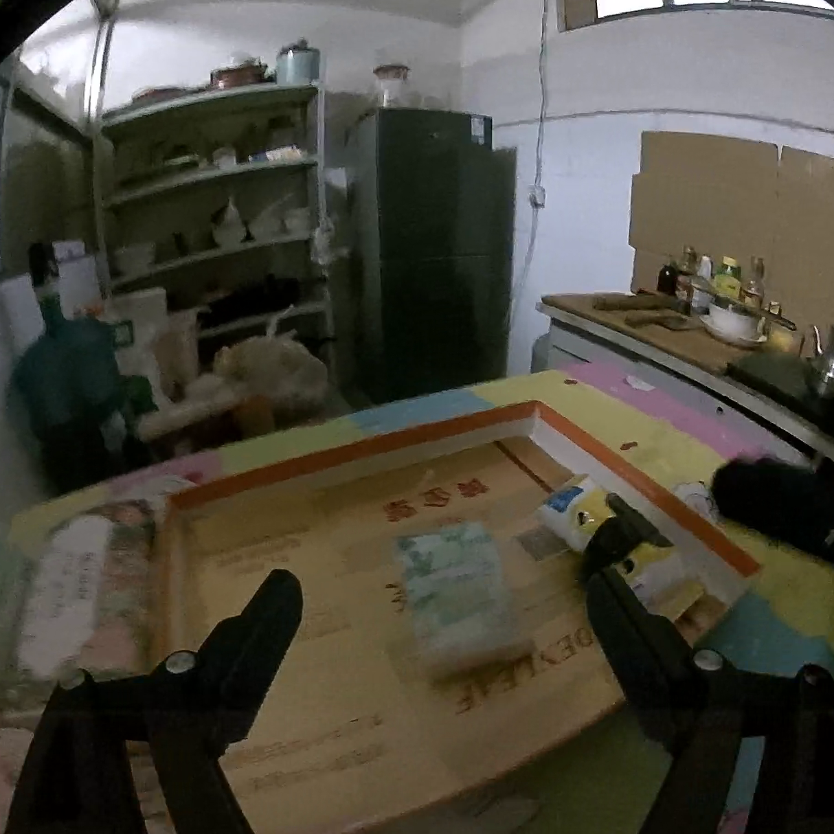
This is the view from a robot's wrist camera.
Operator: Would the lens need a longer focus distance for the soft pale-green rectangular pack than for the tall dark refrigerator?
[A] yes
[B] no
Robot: B
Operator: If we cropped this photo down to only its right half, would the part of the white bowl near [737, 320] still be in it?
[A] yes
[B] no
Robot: A
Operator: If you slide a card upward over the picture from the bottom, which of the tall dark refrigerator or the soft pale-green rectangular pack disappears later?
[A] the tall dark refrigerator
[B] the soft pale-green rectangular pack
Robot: A
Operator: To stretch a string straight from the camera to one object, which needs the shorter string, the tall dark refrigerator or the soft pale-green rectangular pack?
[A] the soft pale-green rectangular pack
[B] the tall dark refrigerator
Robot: A
